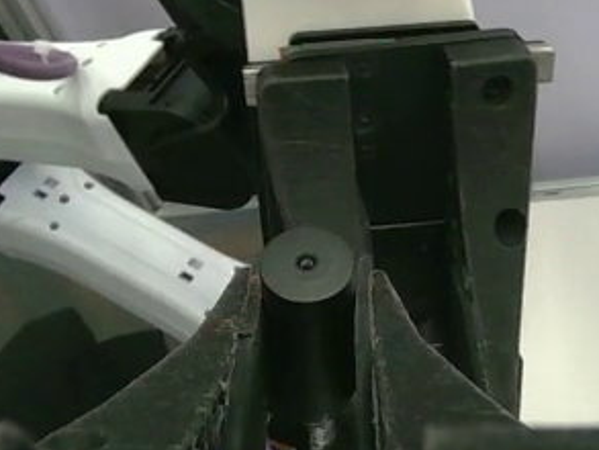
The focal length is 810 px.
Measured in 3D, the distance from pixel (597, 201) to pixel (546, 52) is 51.4 cm.
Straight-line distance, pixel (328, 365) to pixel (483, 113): 8.3 cm.
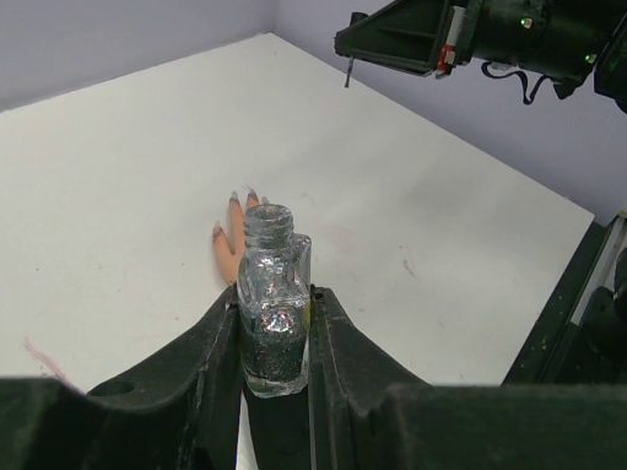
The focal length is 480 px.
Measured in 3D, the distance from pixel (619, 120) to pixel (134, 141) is 70.6 cm.
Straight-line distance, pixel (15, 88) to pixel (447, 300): 64.2 cm.
